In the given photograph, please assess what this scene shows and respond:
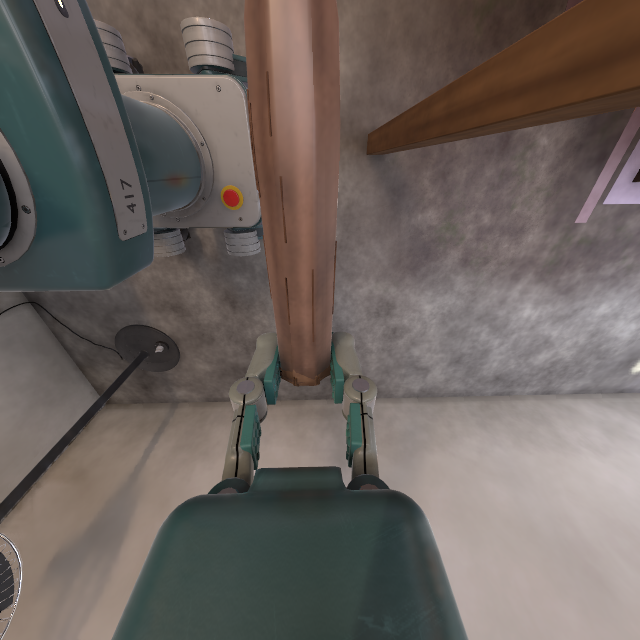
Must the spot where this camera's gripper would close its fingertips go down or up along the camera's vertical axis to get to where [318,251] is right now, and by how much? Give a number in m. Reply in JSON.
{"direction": "up", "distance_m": 0.041}

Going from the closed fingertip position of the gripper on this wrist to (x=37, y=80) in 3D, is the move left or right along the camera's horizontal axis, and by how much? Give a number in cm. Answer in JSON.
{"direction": "left", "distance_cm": 16.5}

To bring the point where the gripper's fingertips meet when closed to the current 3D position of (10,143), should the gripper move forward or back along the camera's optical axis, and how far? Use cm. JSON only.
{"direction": "forward", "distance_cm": 4.2}

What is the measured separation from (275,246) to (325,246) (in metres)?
0.017

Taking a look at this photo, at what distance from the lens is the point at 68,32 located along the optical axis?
159 millimetres

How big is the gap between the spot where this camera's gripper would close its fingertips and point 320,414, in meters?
1.467

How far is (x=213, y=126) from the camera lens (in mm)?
451

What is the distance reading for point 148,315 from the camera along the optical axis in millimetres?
1198

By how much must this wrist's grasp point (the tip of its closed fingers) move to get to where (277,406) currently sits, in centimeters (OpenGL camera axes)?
(-26.4, -53.3, -140.5)

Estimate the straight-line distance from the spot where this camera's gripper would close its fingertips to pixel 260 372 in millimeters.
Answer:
27

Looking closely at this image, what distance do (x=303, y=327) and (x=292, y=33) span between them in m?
0.078

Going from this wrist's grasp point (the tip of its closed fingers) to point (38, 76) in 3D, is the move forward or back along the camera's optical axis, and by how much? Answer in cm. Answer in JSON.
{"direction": "forward", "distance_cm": 2.6}

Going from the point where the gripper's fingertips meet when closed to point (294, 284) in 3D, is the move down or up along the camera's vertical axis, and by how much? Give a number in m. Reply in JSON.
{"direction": "up", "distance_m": 0.031}

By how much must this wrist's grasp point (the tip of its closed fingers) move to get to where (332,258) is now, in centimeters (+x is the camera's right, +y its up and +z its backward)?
(1.1, 4.1, 3.3)

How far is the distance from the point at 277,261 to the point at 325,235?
0.060 ft

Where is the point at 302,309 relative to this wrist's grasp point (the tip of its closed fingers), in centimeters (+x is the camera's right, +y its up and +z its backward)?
(0.1, 2.2, 3.0)

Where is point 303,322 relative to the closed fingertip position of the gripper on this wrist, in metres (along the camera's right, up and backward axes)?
(0.001, 0.018, 0.027)

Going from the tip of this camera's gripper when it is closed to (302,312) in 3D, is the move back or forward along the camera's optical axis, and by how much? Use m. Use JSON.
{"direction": "back", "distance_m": 0.029}

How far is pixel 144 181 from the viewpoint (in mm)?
234

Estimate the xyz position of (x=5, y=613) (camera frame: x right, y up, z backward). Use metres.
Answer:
(-1.080, -1.008, -0.820)
